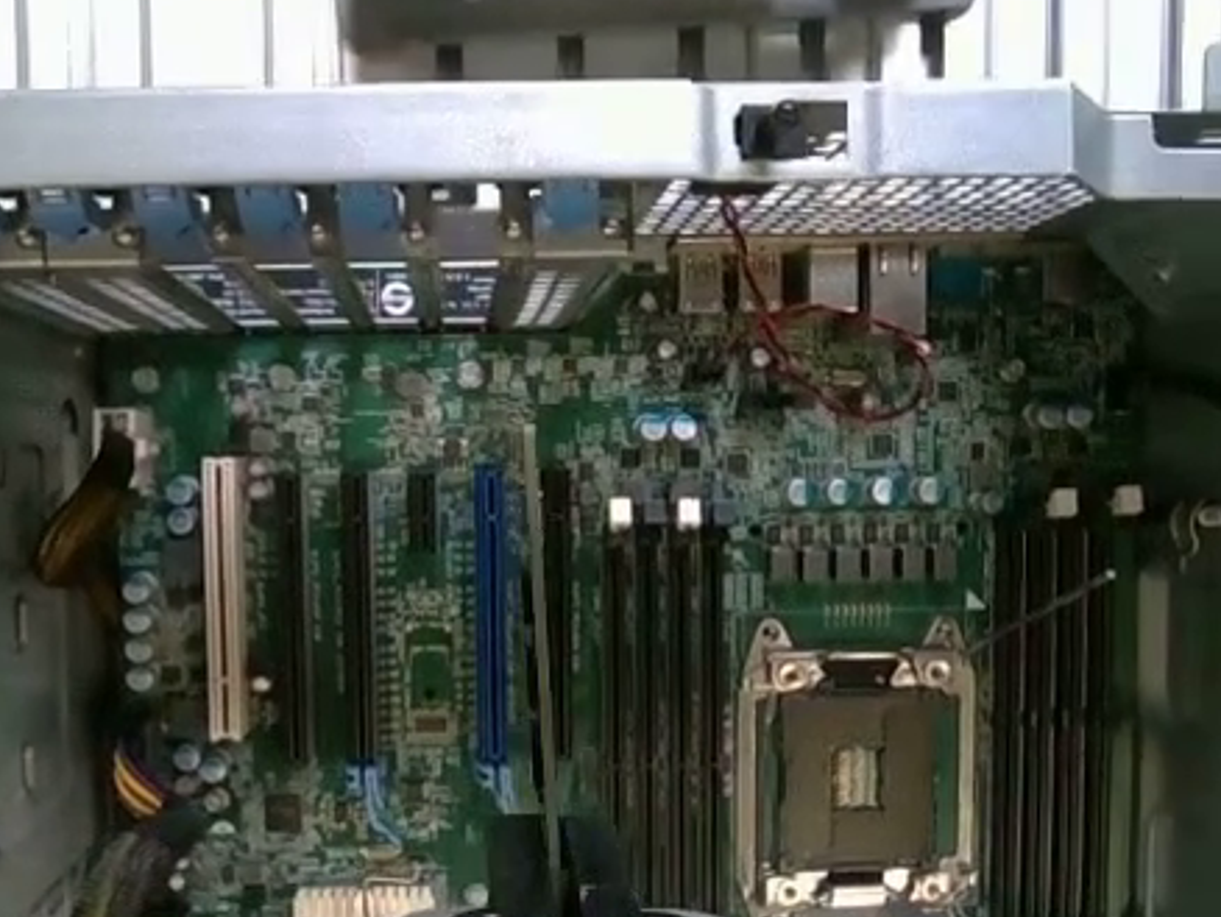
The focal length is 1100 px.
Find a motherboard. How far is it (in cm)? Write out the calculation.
Pixel: (751, 550)
Edges: (125, 607), (1112, 600)
Span in the image = √((1112 - 125)² + (607 - 600)²) = 987 px
Real span ≈ 31.1 cm
Depth = focal length × real span / span in the image = 1100 × 31.1 / 987 = 34.7 cm
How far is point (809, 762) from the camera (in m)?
0.348
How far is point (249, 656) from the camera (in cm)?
34.5
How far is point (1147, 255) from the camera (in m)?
0.275
